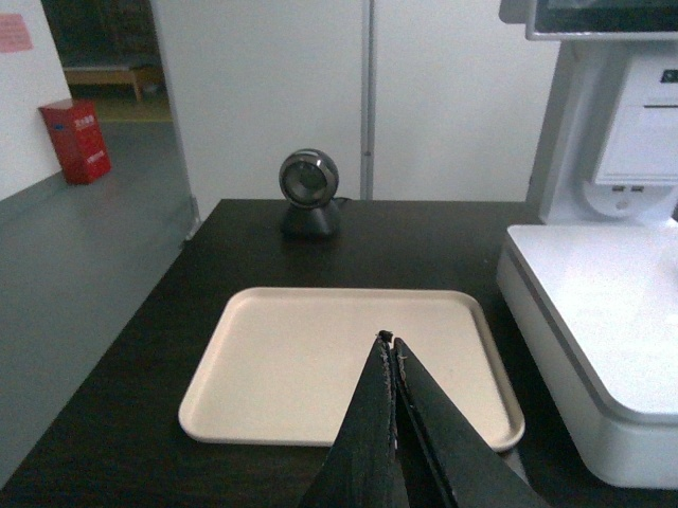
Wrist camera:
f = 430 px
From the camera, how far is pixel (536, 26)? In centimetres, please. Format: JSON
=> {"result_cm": 41.9}
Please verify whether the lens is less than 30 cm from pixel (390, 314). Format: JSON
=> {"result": false}
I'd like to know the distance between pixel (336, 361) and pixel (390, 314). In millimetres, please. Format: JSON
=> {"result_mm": 97}
